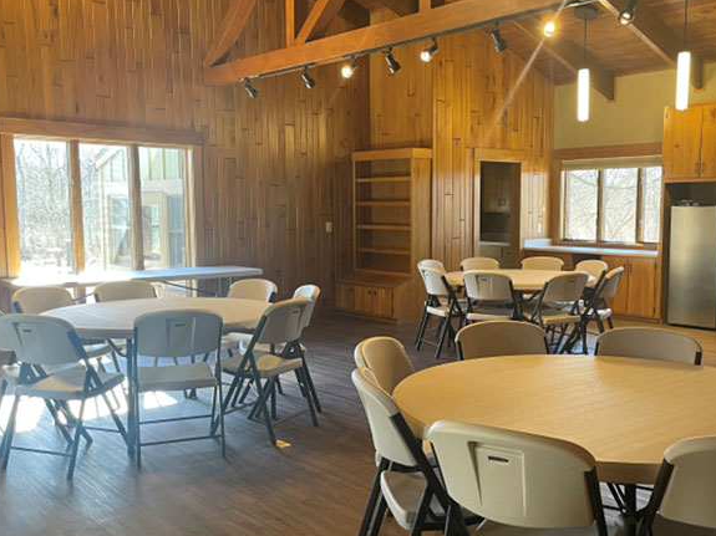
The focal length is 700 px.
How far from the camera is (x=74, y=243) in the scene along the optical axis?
293 inches

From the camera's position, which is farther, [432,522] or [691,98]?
[691,98]

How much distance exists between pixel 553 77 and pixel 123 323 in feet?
24.1

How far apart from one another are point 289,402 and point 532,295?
247cm

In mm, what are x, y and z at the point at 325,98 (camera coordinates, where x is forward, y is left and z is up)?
(9143, 412, 2203)

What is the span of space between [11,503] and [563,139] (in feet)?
26.8

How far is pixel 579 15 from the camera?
7430 millimetres

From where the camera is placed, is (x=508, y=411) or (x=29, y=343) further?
(x=29, y=343)

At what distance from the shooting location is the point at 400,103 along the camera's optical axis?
343 inches

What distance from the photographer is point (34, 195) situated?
23.7ft

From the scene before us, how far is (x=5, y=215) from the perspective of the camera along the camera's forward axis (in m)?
7.04

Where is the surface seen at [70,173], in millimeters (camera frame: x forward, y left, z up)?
(7419, 2958, 974)

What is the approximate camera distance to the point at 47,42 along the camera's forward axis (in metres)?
7.19

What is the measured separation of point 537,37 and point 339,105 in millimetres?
2659

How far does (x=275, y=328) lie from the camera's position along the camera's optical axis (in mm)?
4166

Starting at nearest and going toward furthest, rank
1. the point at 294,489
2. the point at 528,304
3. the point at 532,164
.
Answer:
the point at 294,489, the point at 528,304, the point at 532,164

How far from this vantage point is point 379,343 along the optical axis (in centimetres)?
283

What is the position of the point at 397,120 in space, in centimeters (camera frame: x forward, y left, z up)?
(875, -51, 186)

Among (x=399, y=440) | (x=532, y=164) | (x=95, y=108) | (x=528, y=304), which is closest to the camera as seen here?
(x=399, y=440)

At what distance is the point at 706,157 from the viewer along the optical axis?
25.0 ft

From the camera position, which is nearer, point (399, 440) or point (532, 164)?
point (399, 440)

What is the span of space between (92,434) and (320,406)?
4.79ft

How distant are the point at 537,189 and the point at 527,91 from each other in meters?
1.33
